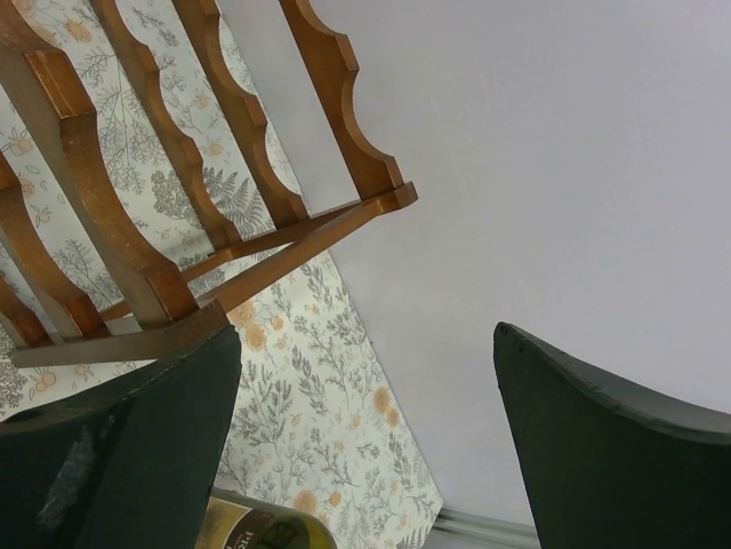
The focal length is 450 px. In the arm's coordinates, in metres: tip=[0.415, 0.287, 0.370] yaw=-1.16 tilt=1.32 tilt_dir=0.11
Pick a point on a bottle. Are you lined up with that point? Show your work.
Bottle: pixel (237, 520)
Going straight down, the gripper lands at: (39, 388)
Gap right in the picture ≈ 0.108 m
Gap up in the picture ≈ -0.097 m
Picture right, in the arm's axes = (cos(yaw), sin(yaw)) = (cos(-1.16), sin(-1.16)) = (0.399, -0.917)
Picture up, in the arm's axes = (-sin(yaw), cos(yaw)) = (0.917, 0.399)
Move = gap right · picture right + gap up · picture up = 0.108 · (0.399, -0.917) + (-0.097) · (0.917, 0.399) = (-0.046, -0.138) m
Target = tip + move = (0.415, 0.287) + (-0.046, -0.138) = (0.369, 0.149) m
Distance to move = √((-0.046)² + (-0.138)²) = 0.145 m
Lined up (within 0.02 m)? 0.145 ≥ 0.02, so no
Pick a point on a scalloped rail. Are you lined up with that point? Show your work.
Scalloped rail: pixel (199, 16)
Going straight down, the gripper lands at: (39, 388)
Gap right in the picture ≈ 0.017 m
Gap up in the picture ≈ 0.302 m
Picture right, in the arm's axes = (cos(yaw), sin(yaw)) = (cos(-1.16), sin(-1.16)) = (0.399, -0.917)
Picture up, in the arm's axes = (-sin(yaw), cos(yaw)) = (0.917, 0.399)
Move = gap right · picture right + gap up · picture up = 0.017 · (0.399, -0.917) + 0.302 · (0.917, 0.399) = (0.284, 0.105) m
Target = tip + move = (0.415, 0.287) + (0.284, 0.105) = (0.699, 0.392) m
Distance to move = √(0.284² + 0.105²) = 0.303 m
Lined up (within 0.02 m)? 0.303 ≥ 0.02, so no
